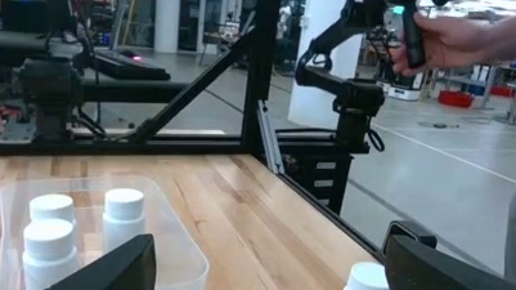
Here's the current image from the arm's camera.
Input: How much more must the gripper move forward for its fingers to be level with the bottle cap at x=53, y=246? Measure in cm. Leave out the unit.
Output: 11.8
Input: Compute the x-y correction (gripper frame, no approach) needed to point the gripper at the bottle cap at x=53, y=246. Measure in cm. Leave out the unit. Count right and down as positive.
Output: -11.7, 6.3
